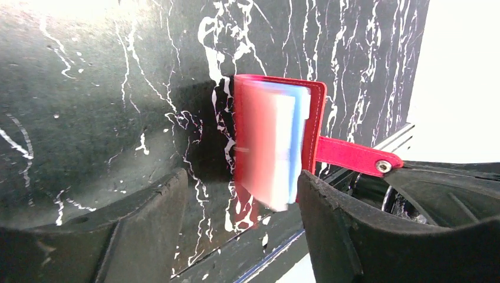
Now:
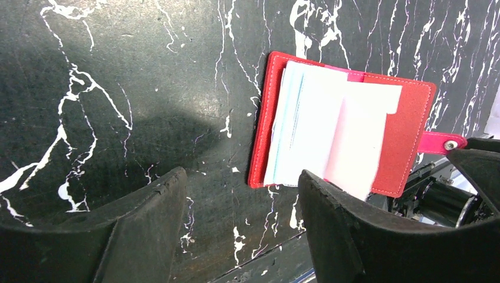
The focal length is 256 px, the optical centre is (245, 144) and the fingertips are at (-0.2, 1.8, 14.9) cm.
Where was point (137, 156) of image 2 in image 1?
[42, 184]
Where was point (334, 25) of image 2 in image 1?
[246, 39]
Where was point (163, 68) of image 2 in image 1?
[61, 95]
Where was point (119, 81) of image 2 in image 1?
[9, 112]
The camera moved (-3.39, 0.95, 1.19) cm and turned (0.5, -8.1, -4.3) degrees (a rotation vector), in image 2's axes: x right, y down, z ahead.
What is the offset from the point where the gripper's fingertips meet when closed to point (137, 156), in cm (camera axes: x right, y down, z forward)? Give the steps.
In image 1: (42, 184)
Lens distortion: small
Corrected for the turn = (42, 184) rotated by (-0.5, 8.1, 4.3) degrees = (93, 170)
Disparity in x = 93 - 137 = -44 px
Pixels from centre = 93 - 245 = -152 px
Depth = (focal length × move right - pixels from centre × move ahead) / disparity = (256 × (-3.39) - (-152) × 1.19) / (-44) = (-867.84 - (-180.88)) / (-44) = -686.96 / (-44) = 15.6 cm
Right of the camera = (x - centre x) × depth / focal length = (137 - 245) × 15.6 / 256 = -6.6 cm
Down from the camera = (y - centre y) × depth / focal length = (156 - 144) × 15.6 / 256 = 0.7 cm
Offset = (right, down, depth) - fingertips = (-6.6, 0.7, 15.6) - (-0.2, 1.8, 14.9) = (-6.4, -1.1, 0.7) cm
Would the fingertips close on that exact spot? no
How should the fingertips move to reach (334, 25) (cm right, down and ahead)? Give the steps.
In image 1: (246, 39)
Lens distortion: small
Corrected for the turn = (246, 39) rotated by (-0.5, 8.1, 4.3) degrees = (290, 42)
Disparity in x = 290 - 334 = -44 px
Pixels from centre = 290 - 245 = 45 px
Depth = (focal length × move right - pixels from centre × move ahead) / disparity = (256 × (-3.39) - 45 × 1.19) / (-44) = (-867.84 - 53.55) / (-44) = -921.39 / (-44) = 20.9 cm
Right of the camera ≈ 7.4 cm
Down from the camera ≈ -9.9 cm
Offset = (right, down, depth) - fingertips = (7.4, -9.9, 20.9) - (-0.2, 1.8, 14.9) = (7.6, -11.7, 6.0) cm
Would the fingertips close on that exact spot? no
